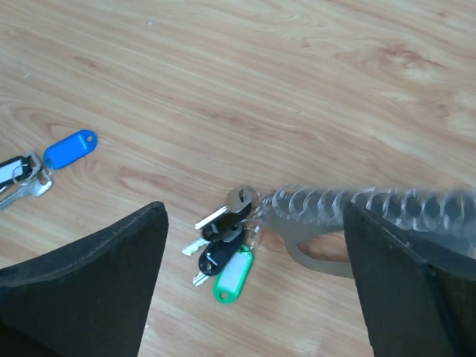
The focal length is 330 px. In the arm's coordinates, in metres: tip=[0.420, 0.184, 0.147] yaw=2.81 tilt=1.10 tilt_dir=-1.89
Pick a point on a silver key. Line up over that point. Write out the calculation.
Silver key: at (239, 196)
Spot straight below the gripper: (256, 226)
Error right in the picture ~ -0.014 m
Error up in the picture ~ 0.024 m
Picture right, in the arm's axes = (cos(yaw), sin(yaw)) = (cos(2.81), sin(2.81)) = (-0.946, 0.326)
Picture up, in the arm's axes = (-sin(yaw), cos(yaw)) = (-0.326, -0.946)
Move = error right * picture right + error up * picture up = -0.014 * (-0.946, 0.326) + 0.024 * (-0.326, -0.946) = (0.005, -0.027) m
Goal = tip + move = (0.420, 0.184) + (0.005, -0.027) = (0.425, 0.157) m
Length of the move = sqrt(0.005**2 + (-0.027)**2) = 0.027 m
Lined up to begin with (within 0.02 m)? 0.027 >= 0.02, so no
